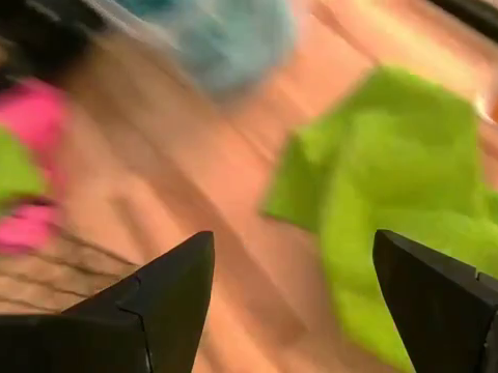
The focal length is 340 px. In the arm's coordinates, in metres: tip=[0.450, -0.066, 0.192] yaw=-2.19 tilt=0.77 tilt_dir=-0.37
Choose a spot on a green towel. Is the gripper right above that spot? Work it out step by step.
Green towel: pixel (379, 171)
Going straight down, the gripper lands at: (330, 286)
Error right in the picture ≈ 0.046 m
Error up in the picture ≈ 0.089 m
Picture right, in the arm's axes = (cos(yaw), sin(yaw)) = (cos(-2.19), sin(-2.19)) = (-0.580, -0.814)
Picture up, in the arm's axes = (-sin(yaw), cos(yaw)) = (0.814, -0.580)
Move = error right · picture right + error up · picture up = 0.046 · (-0.580, -0.814) + 0.089 · (0.814, -0.580) = (0.046, -0.089) m
New position = tip + move = (0.450, -0.066) + (0.046, -0.089) = (0.496, -0.155) m
Length of the move = √(0.046² + (-0.089)²) = 0.100 m
Lined up (within 0.02 m)? 0.100 ≥ 0.02, so no
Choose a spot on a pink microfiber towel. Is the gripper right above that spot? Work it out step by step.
Pink microfiber towel: pixel (26, 108)
Going straight down, the gripper lands at: (330, 286)
Error right in the picture ≈ -0.350 m
Error up in the picture ≈ 0.217 m
Picture right, in the arm's axes = (cos(yaw), sin(yaw)) = (cos(-2.19), sin(-2.19)) = (-0.580, -0.814)
Picture up, in the arm's axes = (-sin(yaw), cos(yaw)) = (0.814, -0.580)
Move = error right · picture right + error up · picture up = -0.350 · (-0.580, -0.814) + 0.217 · (0.814, -0.580) = (0.380, 0.159) m
New position = tip + move = (0.450, -0.066) + (0.380, 0.159) = (0.830, 0.093) m
Length of the move = √(0.380² + 0.159²) = 0.412 m
Lined up (within 0.02 m)? 0.412 ≥ 0.02, so no
